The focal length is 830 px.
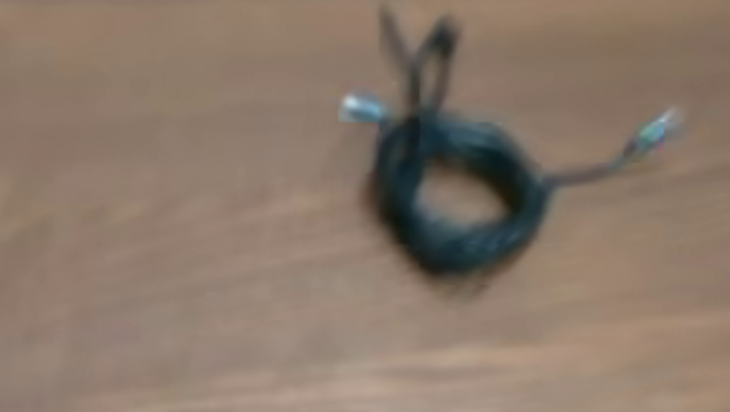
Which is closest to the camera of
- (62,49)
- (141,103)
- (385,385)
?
(385,385)

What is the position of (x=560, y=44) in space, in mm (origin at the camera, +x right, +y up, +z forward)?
(152, 126, 632)

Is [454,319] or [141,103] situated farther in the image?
[141,103]

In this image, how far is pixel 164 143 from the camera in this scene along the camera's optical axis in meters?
0.486

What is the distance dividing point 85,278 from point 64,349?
4.3cm

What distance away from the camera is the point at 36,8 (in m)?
0.596

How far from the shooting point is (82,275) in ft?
1.315

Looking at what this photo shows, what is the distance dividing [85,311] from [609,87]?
1.271ft

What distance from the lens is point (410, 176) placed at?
0.450m

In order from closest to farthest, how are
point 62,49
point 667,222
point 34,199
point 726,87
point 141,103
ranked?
1. point 34,199
2. point 667,222
3. point 141,103
4. point 62,49
5. point 726,87

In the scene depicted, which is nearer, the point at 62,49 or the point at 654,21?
the point at 62,49

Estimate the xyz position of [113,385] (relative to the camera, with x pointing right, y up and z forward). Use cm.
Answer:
(-10.5, -7.4, 35.6)

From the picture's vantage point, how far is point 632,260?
0.447 m

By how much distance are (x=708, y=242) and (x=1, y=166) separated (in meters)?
0.396

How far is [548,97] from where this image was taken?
569mm

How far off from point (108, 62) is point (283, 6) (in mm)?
151

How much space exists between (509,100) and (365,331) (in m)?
0.235

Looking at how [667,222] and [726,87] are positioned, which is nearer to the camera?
[667,222]

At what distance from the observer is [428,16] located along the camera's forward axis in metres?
0.645

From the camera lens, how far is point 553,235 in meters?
0.456

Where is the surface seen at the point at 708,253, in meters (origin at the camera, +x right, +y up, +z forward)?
(0.191, -0.026, 0.458)

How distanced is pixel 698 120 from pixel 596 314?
0.724ft

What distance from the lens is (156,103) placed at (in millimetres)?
518
